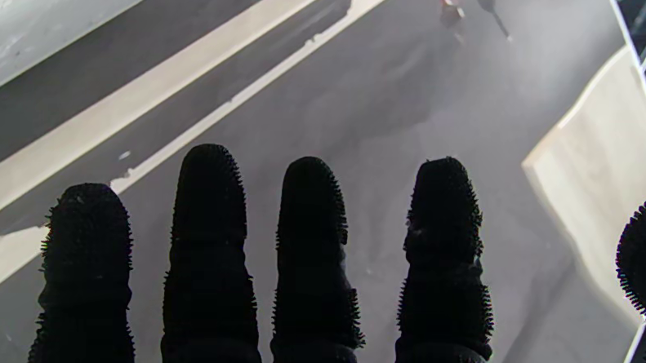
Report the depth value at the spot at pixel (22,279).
47.1 centimetres
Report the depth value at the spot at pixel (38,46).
44.1 centimetres
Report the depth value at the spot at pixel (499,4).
87.9 centimetres
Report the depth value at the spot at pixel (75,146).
50.2 centimetres
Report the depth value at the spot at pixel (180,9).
56.3 centimetres
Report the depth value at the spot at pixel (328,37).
67.9 centimetres
